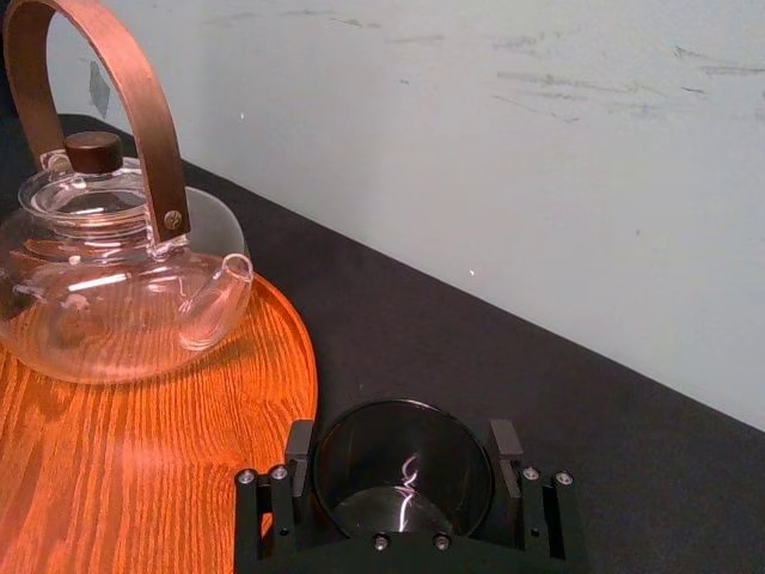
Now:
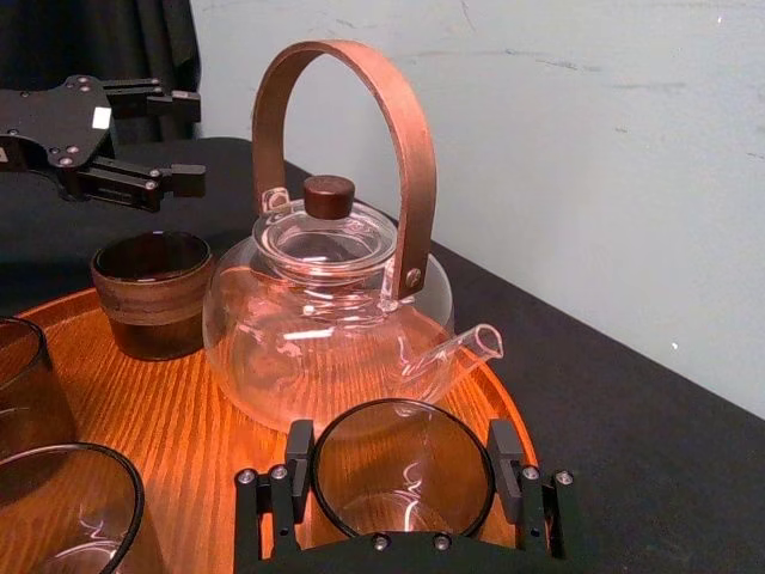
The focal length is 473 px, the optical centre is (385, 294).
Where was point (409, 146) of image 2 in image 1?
[131, 92]
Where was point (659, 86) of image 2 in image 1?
[425, 39]
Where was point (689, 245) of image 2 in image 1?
[468, 181]
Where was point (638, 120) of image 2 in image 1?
[415, 71]
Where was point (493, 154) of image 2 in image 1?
[309, 113]
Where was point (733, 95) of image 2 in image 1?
[477, 44]
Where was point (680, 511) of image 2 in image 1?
[447, 402]
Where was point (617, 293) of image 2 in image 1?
[424, 232]
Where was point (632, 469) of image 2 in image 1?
[414, 376]
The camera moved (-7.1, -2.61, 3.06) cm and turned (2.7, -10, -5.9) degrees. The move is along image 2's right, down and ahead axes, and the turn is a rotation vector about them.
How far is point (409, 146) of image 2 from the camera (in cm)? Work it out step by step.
Match in image 1: (131, 92)
Lens distortion: small
With the camera's turn undone = (131, 92) rotated by (-2.7, 10, 5.9) degrees = (251, 112)
Disparity in x = 251 − 409 = -158 px
Pixels from centre = 251 − 385 = -134 px
Depth = (focal length × move right − pixels from centre × move ahead) / disparity = (473 × (-7.1) − (-134) × 3.06) / (-158) = (-3358.3 − (-410.04)) / (-158) = -2948.26 / (-158) = 18.7 cm
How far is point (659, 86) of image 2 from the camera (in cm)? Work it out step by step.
Match in image 1: (425, 39)
Lens distortion: small
With the camera's turn undone = (425, 39) rotated by (-2.7, 10, 5.9) degrees = (534, 68)
Disparity in x = 534 − 659 = -125 px
Pixels from centre = 534 − 385 = 149 px
Depth = (focal length × move right − pixels from centre × move ahead) / disparity = (473 × (-7.1) − 149 × 3.06) / (-125) = (-3358.3 − 455.94) / (-125) = -3814.24 / (-125) = 30.5 cm
